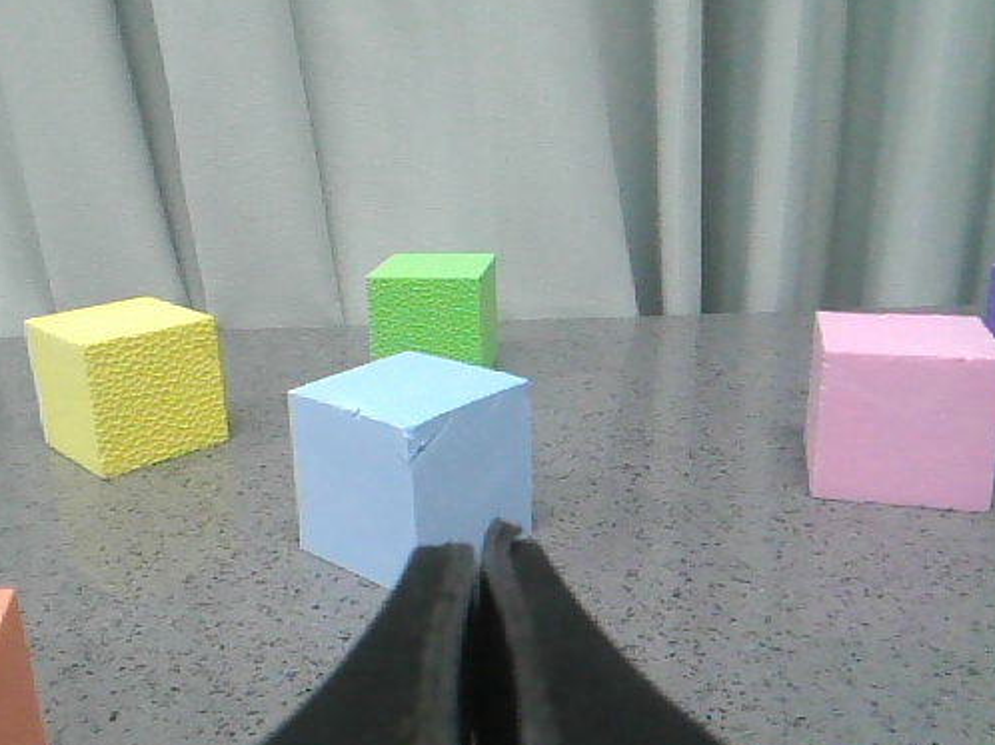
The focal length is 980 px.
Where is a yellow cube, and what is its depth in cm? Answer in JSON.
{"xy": [128, 378], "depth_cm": 41.4}
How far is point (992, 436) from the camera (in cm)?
35.3
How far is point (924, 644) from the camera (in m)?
0.285
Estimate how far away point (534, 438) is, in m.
0.446
